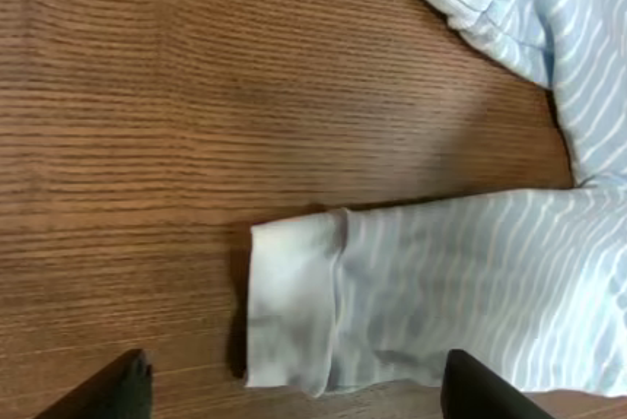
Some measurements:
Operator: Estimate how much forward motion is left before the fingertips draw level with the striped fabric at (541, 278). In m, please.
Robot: 0.127 metres.
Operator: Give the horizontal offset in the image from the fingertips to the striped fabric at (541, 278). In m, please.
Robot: 0.122 metres to the right.
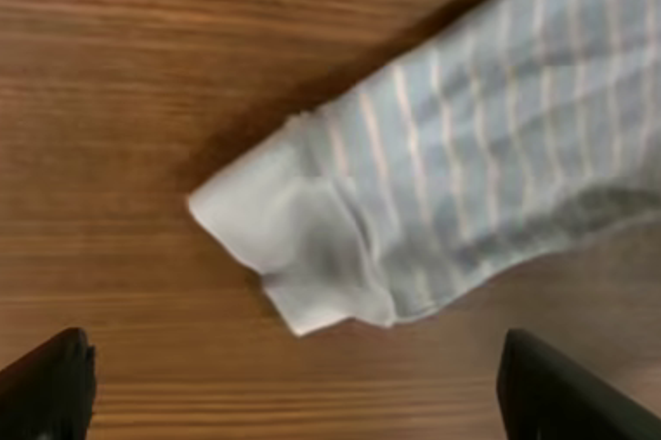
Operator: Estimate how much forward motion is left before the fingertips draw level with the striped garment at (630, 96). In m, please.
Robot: 0.080 metres.
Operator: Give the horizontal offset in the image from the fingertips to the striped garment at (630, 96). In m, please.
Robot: 0.094 metres to the right.
